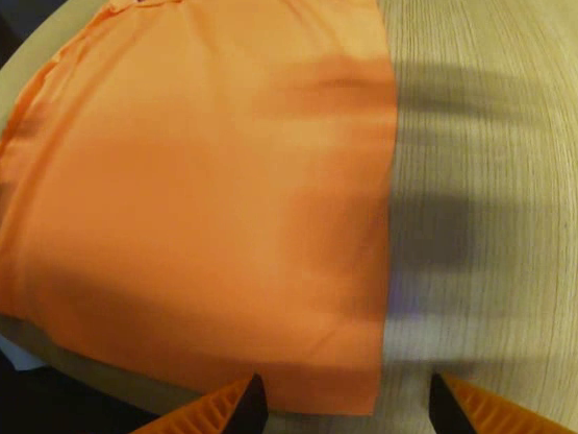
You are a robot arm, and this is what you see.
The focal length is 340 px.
Give the depth of the surface at (x=86, y=326) relative to the camera.
[A] 23.7 inches
[B] 12.4 inches
[C] 6.5 inches
[D] 3.4 inches
[C] 6.5 inches

distance camera the surface at (x=559, y=342)
[A] 1.9 inches
[B] 4.1 inches
[B] 4.1 inches

how far is the surface at (x=469, y=22) from the surface at (x=497, y=127) in real life
[A] 7.2 inches
[B] 4.4 inches
[B] 4.4 inches

depth of the surface at (x=497, y=127)
[A] 11.9 inches
[B] 5.7 inches
[B] 5.7 inches

